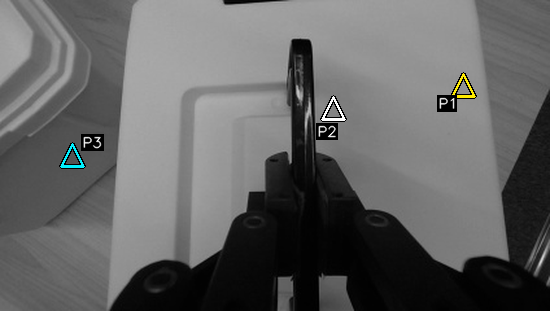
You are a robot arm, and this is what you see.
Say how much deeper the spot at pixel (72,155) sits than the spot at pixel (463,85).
6.9 cm
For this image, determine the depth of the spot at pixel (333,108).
14.7 cm
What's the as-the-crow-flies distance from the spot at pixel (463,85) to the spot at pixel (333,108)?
6.4 cm
